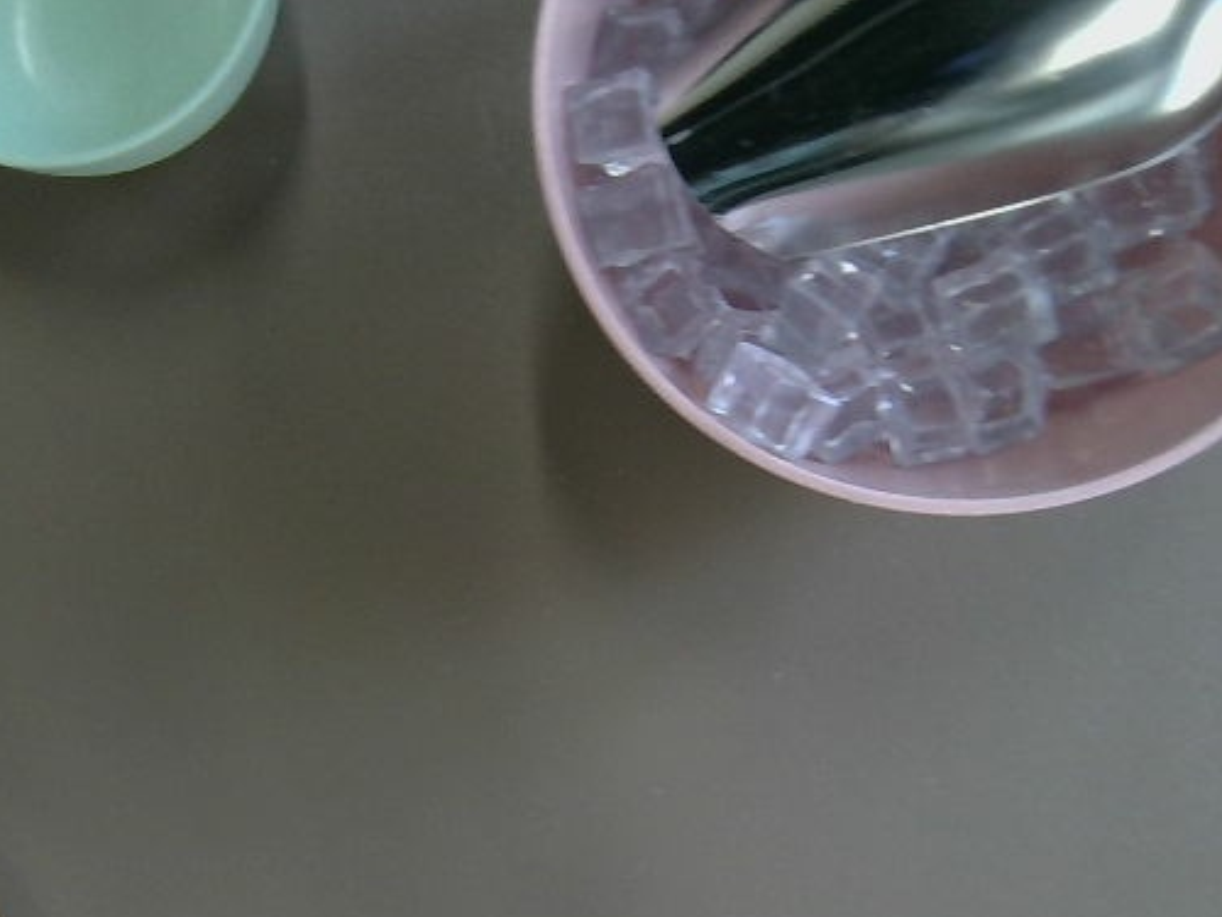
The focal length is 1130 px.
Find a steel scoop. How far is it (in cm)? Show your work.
Location: (832, 118)
Opposite edges: (663, 124), (1213, 124)
Apparent size = 1213 - 663 = 550 px
True size ≈ 12.8 cm
Depth = focal length · true size / apparent size = 1130 · 12.8 / 550 = 26.3 cm
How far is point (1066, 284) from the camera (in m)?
0.296
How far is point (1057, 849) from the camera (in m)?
0.354
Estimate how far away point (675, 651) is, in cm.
36.2
